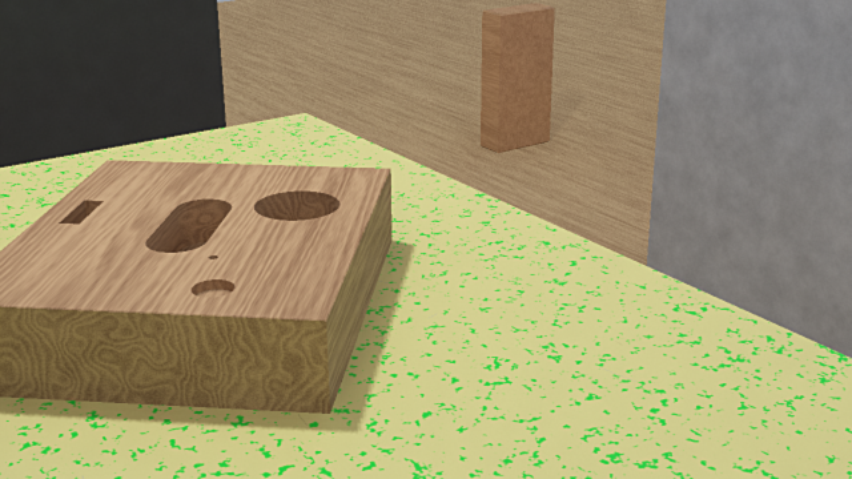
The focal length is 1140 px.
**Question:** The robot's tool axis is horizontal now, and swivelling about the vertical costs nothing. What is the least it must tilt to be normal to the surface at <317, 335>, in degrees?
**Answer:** around 0°

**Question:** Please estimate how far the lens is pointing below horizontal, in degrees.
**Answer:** around 22°

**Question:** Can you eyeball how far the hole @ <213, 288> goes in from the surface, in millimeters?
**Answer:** around 5 millimetres

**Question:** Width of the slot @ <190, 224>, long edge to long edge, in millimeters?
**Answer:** around 32 millimetres

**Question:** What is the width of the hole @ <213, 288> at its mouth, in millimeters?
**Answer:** around 21 millimetres

